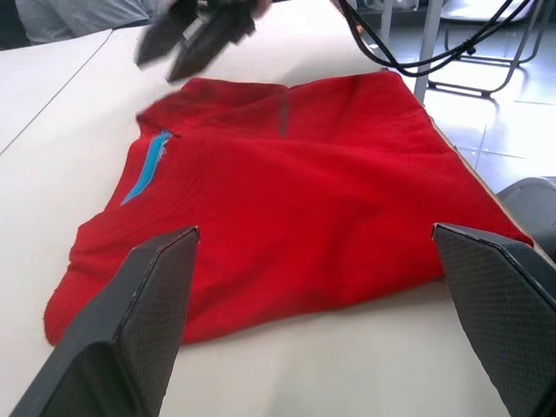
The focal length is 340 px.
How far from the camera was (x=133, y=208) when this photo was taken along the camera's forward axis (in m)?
0.231

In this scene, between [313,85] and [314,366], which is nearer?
[314,366]

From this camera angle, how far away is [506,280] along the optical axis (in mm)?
69

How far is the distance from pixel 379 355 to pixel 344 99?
231mm

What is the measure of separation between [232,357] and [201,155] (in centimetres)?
15.3

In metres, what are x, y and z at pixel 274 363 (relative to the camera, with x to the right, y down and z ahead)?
(-0.002, 0.068, 0.150)

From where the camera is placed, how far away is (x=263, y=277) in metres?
0.173

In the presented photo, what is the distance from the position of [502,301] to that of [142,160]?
276 mm

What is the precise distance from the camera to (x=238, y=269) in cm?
17.8

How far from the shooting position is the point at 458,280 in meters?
0.088

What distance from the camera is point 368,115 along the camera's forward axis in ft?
0.925

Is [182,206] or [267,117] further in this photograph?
[267,117]

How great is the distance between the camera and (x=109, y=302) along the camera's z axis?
0.061 metres

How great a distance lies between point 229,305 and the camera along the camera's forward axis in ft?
0.545

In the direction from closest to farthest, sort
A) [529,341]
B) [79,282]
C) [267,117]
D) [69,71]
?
1. [529,341]
2. [79,282]
3. [267,117]
4. [69,71]

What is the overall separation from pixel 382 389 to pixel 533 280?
0.094 m

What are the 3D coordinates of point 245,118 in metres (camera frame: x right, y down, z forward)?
(-0.030, -0.083, 0.315)

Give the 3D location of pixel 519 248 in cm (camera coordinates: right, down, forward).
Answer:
(5.2, 0.9, 7.3)

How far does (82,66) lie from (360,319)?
612mm

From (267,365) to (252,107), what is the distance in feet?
0.800

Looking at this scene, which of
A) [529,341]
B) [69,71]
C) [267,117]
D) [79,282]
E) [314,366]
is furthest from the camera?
[69,71]

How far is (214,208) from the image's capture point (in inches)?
8.46

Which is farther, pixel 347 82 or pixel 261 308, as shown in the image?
pixel 347 82
